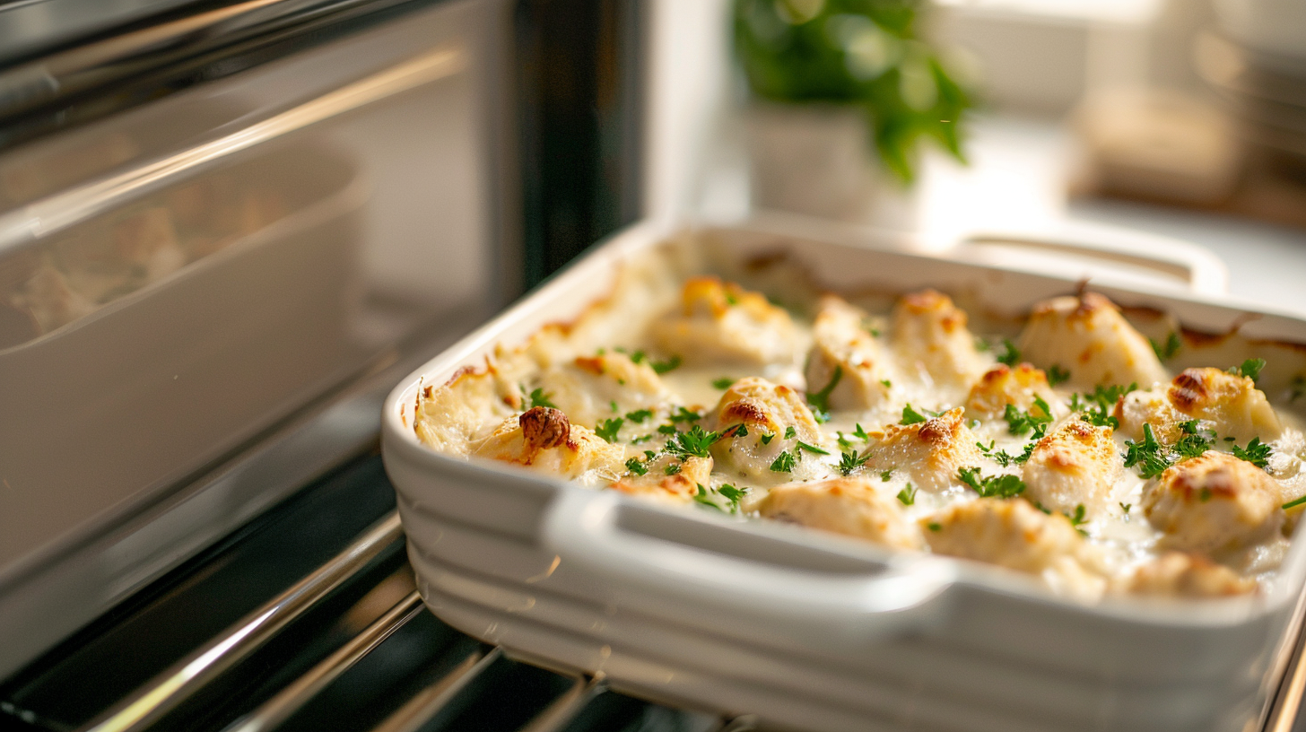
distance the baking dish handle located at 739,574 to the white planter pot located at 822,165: 57.9 centimetres.
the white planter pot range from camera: 104.3 centimetres.
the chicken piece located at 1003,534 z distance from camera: 55.0 centimetres.
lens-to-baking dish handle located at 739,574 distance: 49.5 centimetres.
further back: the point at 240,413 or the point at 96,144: The point at 240,413.
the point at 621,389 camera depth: 69.5 centimetres.
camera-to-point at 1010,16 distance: 143.9 centimetres.
